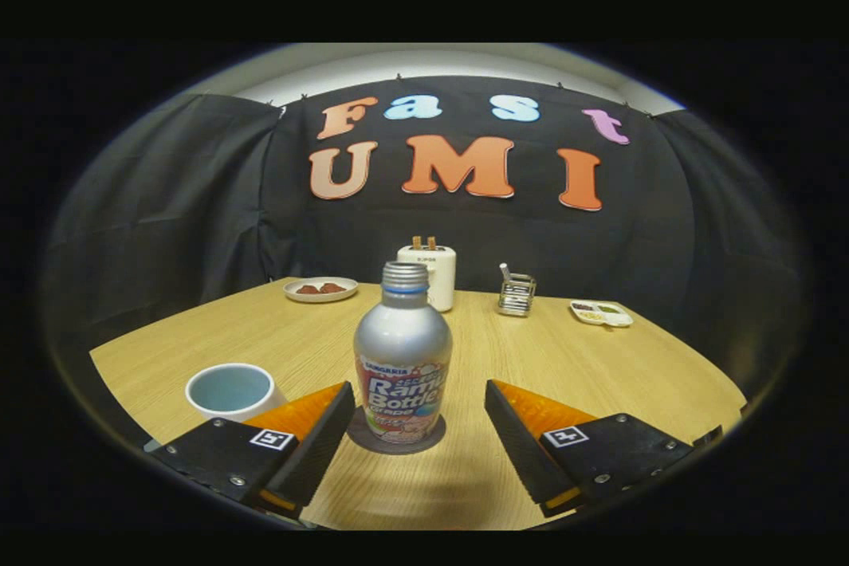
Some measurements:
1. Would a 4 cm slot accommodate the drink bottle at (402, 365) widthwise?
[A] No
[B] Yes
A
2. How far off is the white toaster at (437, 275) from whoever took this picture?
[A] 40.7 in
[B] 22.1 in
B
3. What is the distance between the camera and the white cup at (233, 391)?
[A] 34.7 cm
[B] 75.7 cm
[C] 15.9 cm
C
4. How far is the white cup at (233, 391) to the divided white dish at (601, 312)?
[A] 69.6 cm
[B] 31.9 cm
A
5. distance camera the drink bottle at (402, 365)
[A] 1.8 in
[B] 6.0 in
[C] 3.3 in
B
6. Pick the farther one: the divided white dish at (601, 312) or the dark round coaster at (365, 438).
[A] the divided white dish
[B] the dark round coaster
A
